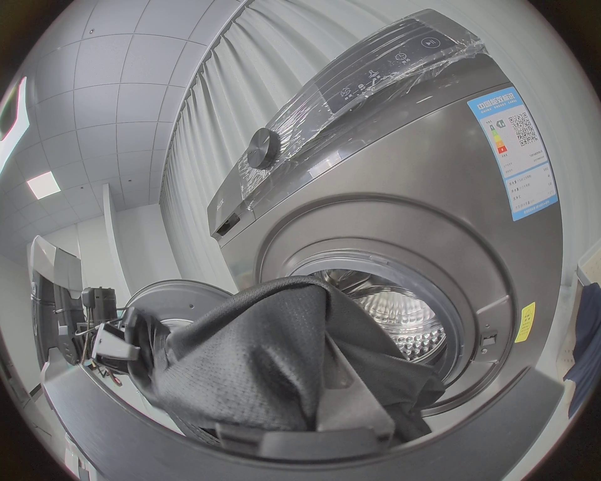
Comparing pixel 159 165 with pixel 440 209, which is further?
pixel 159 165

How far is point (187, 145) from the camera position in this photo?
1543 mm

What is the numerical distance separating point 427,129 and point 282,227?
0.703ft

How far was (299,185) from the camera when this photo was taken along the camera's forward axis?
0.199 m

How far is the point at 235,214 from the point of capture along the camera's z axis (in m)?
0.300

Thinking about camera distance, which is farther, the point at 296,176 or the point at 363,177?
the point at 296,176

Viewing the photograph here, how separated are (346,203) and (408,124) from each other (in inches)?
3.97

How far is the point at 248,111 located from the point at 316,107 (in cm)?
104.9

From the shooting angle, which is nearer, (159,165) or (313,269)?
(313,269)

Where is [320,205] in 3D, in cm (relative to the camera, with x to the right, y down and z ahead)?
(2.4, -4.2, 19.7)

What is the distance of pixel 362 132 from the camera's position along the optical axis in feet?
0.444

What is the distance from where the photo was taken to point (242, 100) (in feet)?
2.845

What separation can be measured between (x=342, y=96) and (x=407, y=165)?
97 millimetres

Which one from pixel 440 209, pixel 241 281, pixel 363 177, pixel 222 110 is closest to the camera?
pixel 440 209

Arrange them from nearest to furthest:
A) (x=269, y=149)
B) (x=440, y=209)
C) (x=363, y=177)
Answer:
(x=440, y=209) → (x=363, y=177) → (x=269, y=149)

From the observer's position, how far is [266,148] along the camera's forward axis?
195 millimetres

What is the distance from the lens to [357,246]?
0.610 ft

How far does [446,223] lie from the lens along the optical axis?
0.383 feet

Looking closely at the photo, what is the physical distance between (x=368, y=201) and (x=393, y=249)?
0.058m

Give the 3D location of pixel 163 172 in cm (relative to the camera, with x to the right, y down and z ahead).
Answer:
(-269.7, -133.6, 246.7)

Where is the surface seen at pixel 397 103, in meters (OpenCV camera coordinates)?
(0.087, -0.123, 0.106)

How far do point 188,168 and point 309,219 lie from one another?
2.114 metres

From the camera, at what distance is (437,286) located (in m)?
0.137
